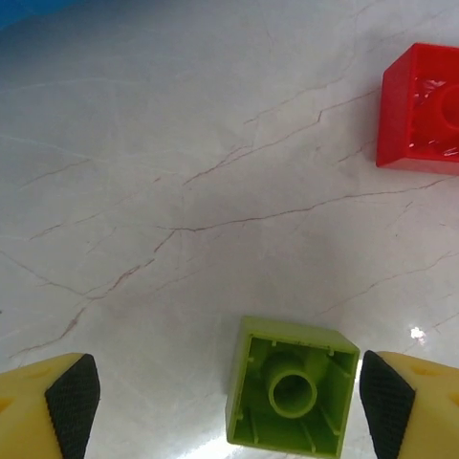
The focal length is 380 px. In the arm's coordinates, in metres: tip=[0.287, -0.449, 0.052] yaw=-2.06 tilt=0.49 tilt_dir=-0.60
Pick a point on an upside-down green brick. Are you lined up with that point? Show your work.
Upside-down green brick: at (291, 396)
Where the gripper would land: (222, 340)
Gap right in the picture: about 0.020 m
Gap up in the picture: about -0.013 m
Picture right, in the arm's axes = (cos(yaw), sin(yaw)) = (cos(-2.06), sin(-2.06)) = (-0.470, -0.883)
Picture up, in the arm's axes = (-sin(yaw), cos(yaw)) = (0.883, -0.470)
Move = gap right * picture right + gap up * picture up = 0.020 * (-0.470, -0.883) + (-0.013) * (0.883, -0.470) = (-0.021, -0.012) m
New position = tip + move = (0.287, -0.449) + (-0.021, -0.012) = (0.266, -0.461) m
Length of the move = sqrt((-0.021)^2 + (-0.012)^2) = 0.024 m
Lined up (within 0.02 m)? 0.024 >= 0.02, so no
